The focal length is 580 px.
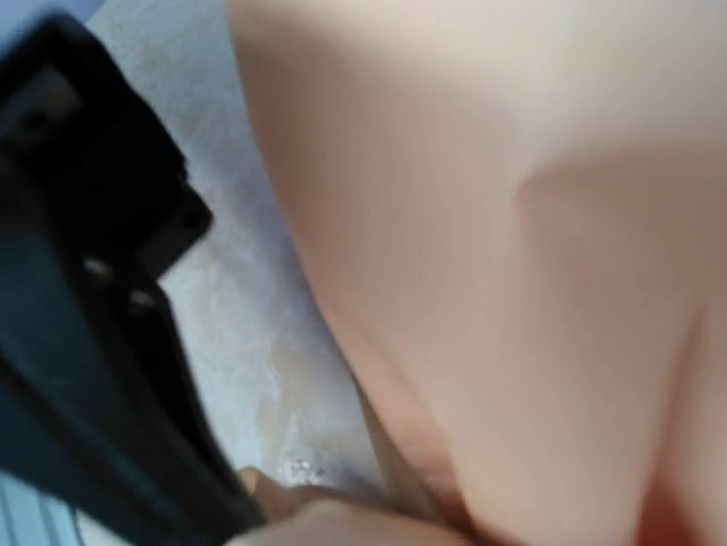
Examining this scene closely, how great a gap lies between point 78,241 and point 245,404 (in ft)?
0.448

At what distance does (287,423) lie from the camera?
209 mm

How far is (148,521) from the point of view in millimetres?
88

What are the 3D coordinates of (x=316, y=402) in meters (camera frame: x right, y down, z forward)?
(-0.015, 0.047, 0.207)

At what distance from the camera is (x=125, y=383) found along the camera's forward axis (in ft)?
0.296

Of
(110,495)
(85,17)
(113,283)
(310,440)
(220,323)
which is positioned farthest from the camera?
(85,17)

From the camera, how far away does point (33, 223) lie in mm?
89

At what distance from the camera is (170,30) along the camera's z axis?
41.7cm

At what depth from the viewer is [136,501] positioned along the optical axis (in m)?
0.088

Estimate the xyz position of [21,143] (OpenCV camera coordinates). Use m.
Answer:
(-0.067, -0.026, 0.103)

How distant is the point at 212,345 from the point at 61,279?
0.161 m

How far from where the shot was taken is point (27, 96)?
0.100 meters

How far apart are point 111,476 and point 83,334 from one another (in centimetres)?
2.3

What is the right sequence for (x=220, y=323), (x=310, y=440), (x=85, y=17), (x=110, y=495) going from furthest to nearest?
(x=85, y=17)
(x=220, y=323)
(x=310, y=440)
(x=110, y=495)

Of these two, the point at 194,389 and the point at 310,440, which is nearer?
the point at 194,389

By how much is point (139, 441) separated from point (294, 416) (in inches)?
4.88

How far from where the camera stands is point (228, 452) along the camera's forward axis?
217 mm

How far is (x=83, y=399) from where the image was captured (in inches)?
3.40

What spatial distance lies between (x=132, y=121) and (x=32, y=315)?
5.6 centimetres

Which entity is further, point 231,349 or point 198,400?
point 231,349

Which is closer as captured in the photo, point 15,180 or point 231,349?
point 15,180

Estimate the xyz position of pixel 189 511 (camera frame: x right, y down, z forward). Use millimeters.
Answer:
(-28, 40, 91)

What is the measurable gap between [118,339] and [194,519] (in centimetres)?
3.3
